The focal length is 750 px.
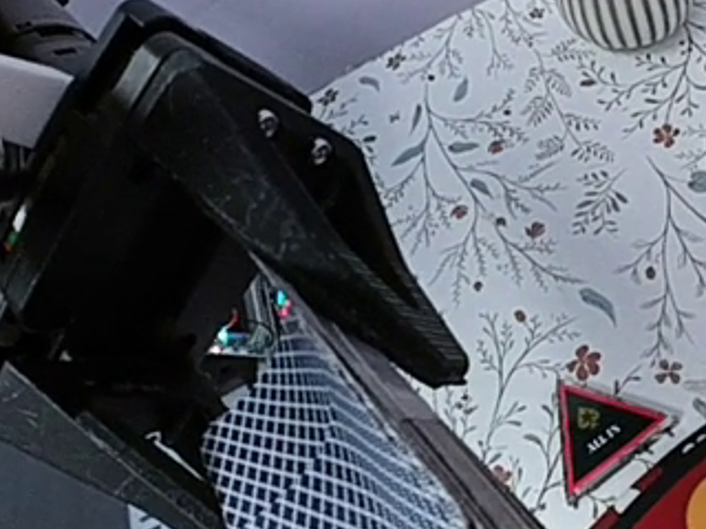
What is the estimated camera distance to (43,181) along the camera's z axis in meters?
0.156

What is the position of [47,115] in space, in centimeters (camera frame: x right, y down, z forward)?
(-6.9, -3.3, 15.8)

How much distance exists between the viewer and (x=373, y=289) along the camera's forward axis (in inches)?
5.29

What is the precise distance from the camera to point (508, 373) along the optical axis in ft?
1.313

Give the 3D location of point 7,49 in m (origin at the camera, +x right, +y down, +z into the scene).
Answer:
(-0.096, -0.058, 0.188)

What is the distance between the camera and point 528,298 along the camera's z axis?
42.2 centimetres

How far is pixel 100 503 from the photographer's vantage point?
0.488m

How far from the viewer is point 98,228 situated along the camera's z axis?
0.524 feet

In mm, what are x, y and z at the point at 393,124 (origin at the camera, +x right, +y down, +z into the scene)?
(30, -106, 563)

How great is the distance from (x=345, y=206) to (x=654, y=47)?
1.313 feet

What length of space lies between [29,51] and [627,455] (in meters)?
0.307

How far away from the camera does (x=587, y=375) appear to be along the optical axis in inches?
14.82

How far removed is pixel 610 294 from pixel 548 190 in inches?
3.56

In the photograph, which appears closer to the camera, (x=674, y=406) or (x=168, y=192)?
(x=168, y=192)

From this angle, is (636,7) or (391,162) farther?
(391,162)

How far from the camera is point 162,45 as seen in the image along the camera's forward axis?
144mm

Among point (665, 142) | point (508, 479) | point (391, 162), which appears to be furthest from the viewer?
point (391, 162)

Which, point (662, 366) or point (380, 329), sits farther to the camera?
point (662, 366)

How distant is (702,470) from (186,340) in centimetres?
25.1

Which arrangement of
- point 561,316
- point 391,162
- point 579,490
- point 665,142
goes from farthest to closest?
point 391,162, point 665,142, point 561,316, point 579,490

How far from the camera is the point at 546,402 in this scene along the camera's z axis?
38.0 centimetres

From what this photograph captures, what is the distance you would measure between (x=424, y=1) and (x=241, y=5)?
166mm

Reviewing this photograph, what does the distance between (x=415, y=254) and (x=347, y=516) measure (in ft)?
1.215
